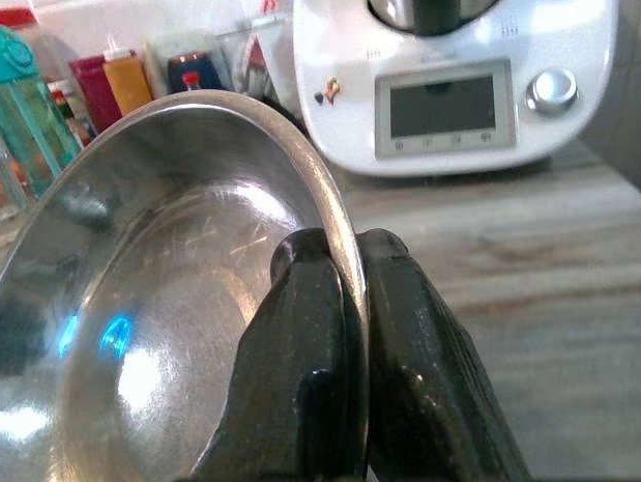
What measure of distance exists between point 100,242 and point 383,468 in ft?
0.488

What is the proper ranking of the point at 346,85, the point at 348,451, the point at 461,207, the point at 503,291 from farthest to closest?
the point at 346,85
the point at 461,207
the point at 503,291
the point at 348,451

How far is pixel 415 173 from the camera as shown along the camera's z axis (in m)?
0.345

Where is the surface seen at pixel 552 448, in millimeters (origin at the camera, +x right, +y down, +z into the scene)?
(81, 73, 148)

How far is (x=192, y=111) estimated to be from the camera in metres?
0.122

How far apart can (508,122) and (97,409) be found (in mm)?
318

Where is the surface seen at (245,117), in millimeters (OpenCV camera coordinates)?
(-19, -32, 108)

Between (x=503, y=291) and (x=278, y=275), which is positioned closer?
(x=278, y=275)

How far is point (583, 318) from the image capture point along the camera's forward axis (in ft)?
0.637

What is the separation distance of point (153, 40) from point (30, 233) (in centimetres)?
60.2

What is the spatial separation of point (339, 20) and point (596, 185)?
10.25 inches

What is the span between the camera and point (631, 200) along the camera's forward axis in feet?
0.887

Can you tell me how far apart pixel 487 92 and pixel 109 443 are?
0.330 meters

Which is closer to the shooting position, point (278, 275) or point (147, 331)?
point (278, 275)

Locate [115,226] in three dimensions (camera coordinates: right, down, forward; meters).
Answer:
(-0.084, -0.006, 0.171)

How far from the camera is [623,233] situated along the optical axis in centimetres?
24.2

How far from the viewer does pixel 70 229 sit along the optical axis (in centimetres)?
16.5

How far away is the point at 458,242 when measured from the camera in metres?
0.271

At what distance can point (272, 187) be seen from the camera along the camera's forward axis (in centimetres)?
13.5

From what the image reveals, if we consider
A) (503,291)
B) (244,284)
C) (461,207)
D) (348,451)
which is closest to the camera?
(348,451)

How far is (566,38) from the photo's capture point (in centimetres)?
31.3

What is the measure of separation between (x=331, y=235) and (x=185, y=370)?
0.087 meters

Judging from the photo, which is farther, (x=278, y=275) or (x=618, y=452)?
(x=618, y=452)
